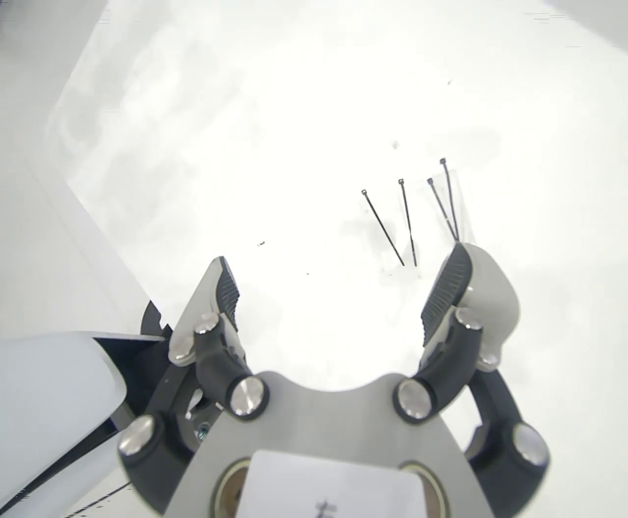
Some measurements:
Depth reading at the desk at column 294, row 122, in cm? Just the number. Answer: 28.1
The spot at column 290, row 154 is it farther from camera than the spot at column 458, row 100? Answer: Yes
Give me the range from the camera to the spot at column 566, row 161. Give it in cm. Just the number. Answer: 20.9
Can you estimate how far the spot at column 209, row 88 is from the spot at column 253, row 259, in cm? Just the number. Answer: 25.2
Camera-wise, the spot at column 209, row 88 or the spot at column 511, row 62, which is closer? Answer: spot at column 511, row 62
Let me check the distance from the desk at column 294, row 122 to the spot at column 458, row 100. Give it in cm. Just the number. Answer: 19.0
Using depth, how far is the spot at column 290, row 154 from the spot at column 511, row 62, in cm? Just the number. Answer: 25.3
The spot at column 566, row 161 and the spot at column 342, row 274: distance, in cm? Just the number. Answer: 24.9
